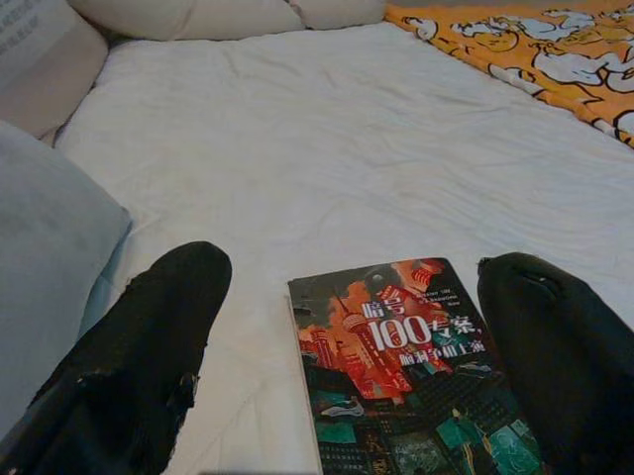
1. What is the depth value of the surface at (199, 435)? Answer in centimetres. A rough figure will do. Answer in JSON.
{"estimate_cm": 25}
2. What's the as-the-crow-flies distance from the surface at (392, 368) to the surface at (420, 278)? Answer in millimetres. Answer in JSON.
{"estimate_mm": 86}
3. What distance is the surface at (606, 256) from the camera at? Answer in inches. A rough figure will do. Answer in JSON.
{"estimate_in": 15}
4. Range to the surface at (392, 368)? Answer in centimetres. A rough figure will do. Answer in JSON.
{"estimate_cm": 28}
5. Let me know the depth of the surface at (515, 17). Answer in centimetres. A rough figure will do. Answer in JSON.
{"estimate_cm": 107}
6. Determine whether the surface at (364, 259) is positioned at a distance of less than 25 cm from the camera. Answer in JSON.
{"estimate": false}
